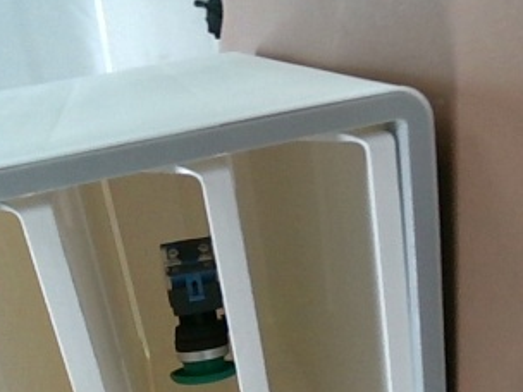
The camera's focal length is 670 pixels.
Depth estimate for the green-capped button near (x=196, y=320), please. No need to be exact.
Approximately 0.35 meters.
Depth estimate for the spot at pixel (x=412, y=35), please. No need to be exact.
Approximately 0.29 meters.
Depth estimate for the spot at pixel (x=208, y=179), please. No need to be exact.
Approximately 0.25 meters.
